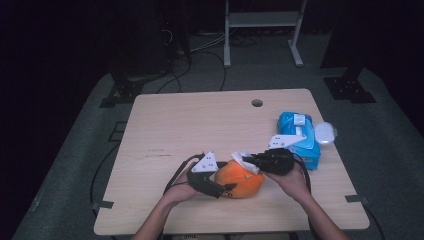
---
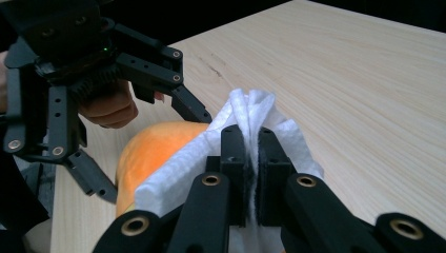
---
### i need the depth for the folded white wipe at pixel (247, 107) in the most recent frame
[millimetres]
105 mm

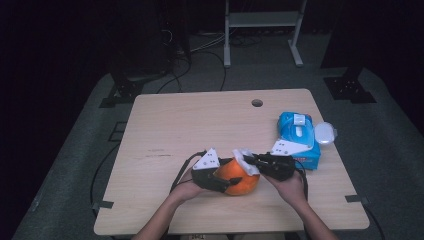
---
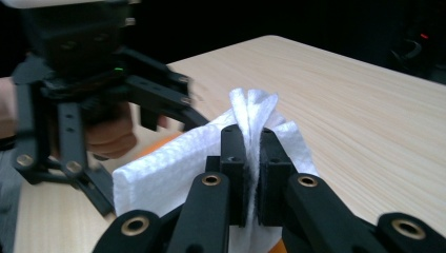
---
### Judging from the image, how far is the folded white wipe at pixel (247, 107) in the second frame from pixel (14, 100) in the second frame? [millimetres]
138 mm

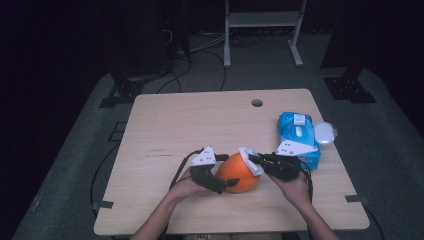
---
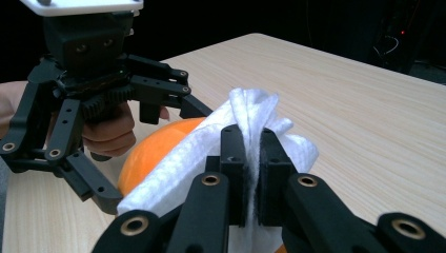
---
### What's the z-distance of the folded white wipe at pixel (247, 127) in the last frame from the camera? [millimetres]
98 mm

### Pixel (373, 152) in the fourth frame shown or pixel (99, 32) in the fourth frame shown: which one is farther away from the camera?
pixel (373, 152) in the fourth frame shown

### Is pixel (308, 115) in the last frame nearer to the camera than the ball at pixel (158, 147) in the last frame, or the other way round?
the ball at pixel (158, 147) in the last frame

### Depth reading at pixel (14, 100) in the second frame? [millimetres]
134 mm

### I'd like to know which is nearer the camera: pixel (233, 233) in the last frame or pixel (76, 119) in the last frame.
pixel (233, 233) in the last frame

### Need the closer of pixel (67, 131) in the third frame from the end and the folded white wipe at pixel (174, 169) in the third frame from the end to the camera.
the folded white wipe at pixel (174, 169) in the third frame from the end

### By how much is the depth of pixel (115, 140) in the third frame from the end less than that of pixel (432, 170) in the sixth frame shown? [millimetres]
50 mm

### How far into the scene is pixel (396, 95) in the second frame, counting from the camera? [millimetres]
280 mm

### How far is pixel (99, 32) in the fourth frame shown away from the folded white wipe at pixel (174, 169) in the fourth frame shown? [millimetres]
111 mm

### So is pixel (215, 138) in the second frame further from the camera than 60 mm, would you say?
yes

